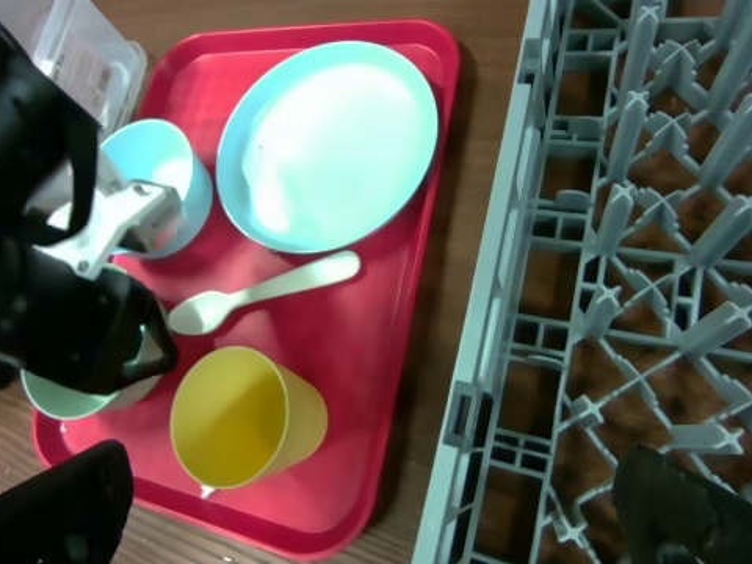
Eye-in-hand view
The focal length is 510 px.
Planning a pinch grasp: is the pale blue plate near [326, 146] narrower than the 20 in finger gap? Answer in JSON.
=> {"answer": true}
For this image, determine the depth of the pale blue plate near [326, 146]. I need it in inches. Answer in JSON.
=> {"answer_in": 16.2}
How far does the camera sit from the white spoon near [198, 315]? I need it in inches. Answer in JSON.
=> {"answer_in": 15.5}
